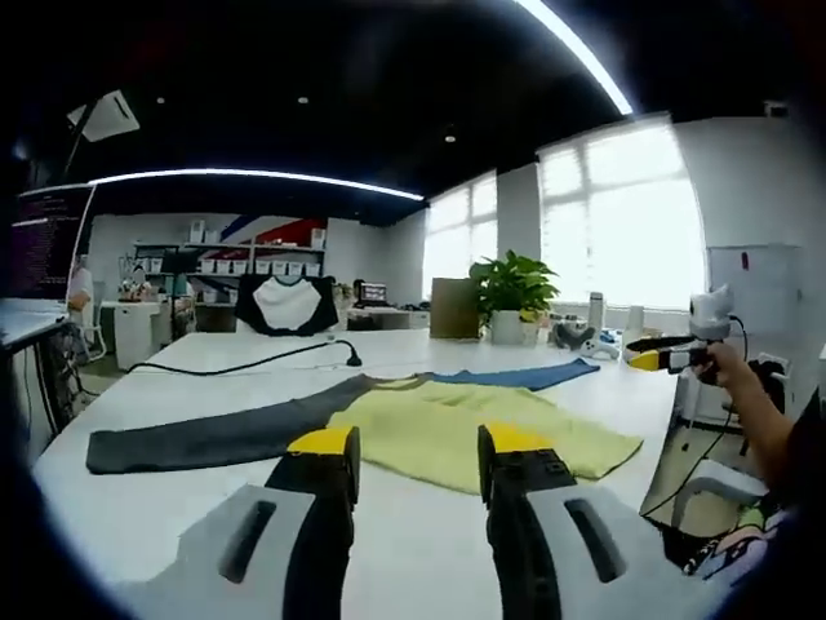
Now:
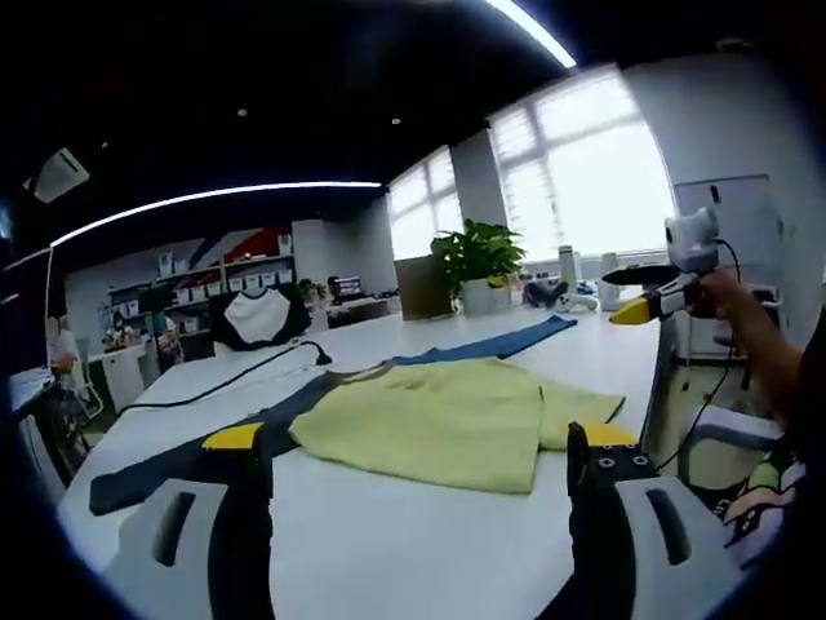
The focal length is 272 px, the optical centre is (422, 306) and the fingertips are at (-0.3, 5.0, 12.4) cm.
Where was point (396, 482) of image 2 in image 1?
[442, 492]
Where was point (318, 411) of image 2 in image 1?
[355, 412]
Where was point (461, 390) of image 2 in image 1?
[497, 415]
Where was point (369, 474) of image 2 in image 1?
[412, 480]
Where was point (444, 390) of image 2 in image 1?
[481, 412]
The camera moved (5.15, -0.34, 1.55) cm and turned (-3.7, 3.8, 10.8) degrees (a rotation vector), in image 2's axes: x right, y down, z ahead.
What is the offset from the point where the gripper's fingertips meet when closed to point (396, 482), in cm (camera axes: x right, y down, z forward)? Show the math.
Match in image 1: (442, 492)
Lens distortion: too large to triangulate
Depth by eye ≈ 18.5 cm
Right of the camera ≈ -2.1 cm
Down from the camera ≈ 14.1 cm
From the fingertips = (right, down, depth) - fingertips = (-2.1, 14.1, 18.5) - (-0.3, 5.0, 12.4) = (-1.8, 9.1, 6.1) cm
If I closed now, would that point be between the fingertips? no
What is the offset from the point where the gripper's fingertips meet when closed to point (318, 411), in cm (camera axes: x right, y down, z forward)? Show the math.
Match in image 1: (355, 412)
Lens distortion: too large to triangulate
Depth by eye ≈ 32.0 cm
Right of the camera ≈ -13.8 cm
Down from the camera ≈ 13.8 cm
From the fingertips = (right, down, depth) - fingertips = (-13.8, 13.8, 32.0) - (-0.3, 5.0, 12.4) = (-13.5, 8.8, 19.6) cm
If I closed now, would that point be between the fingertips? no
